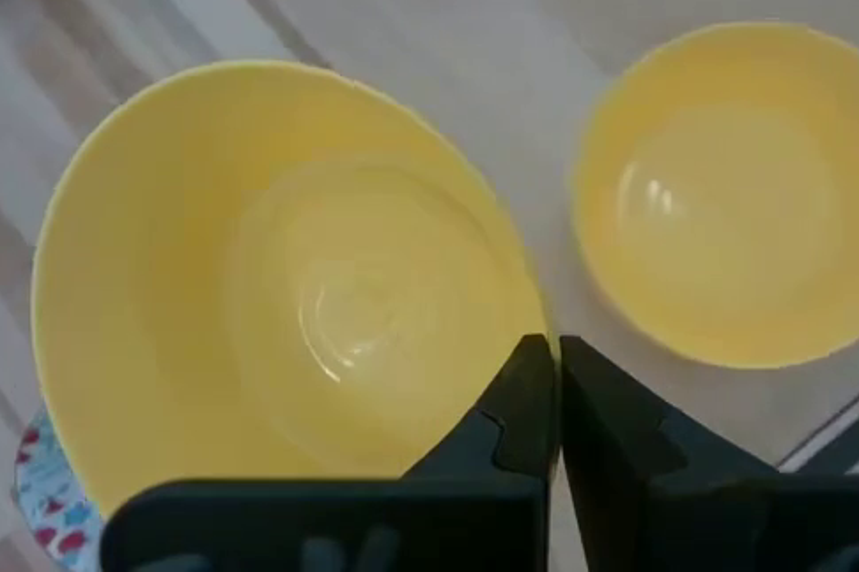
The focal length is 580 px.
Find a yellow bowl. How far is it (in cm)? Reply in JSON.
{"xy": [757, 174], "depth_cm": 21.9}
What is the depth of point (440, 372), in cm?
15.2
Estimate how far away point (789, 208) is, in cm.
21.0
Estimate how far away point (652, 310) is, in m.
0.216
